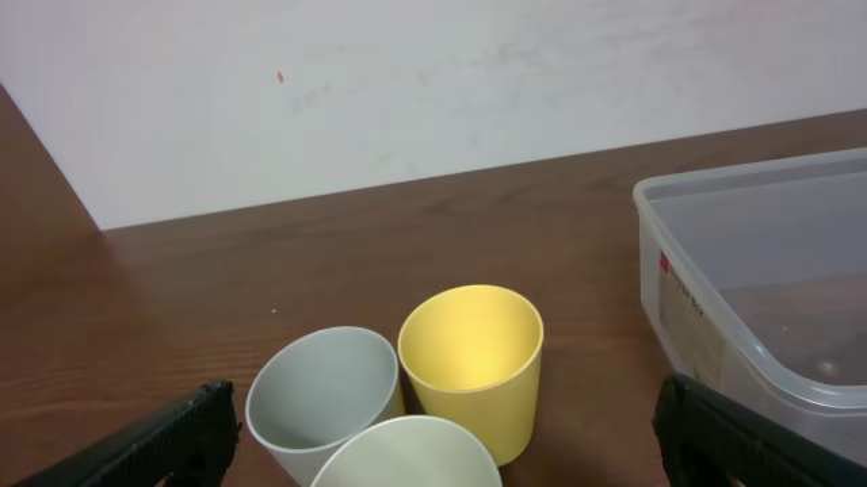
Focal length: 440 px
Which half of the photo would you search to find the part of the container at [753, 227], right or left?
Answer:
right
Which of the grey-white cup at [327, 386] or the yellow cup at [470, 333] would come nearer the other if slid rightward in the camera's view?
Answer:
the grey-white cup
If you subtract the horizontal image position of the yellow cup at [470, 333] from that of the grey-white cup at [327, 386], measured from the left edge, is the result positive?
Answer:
no
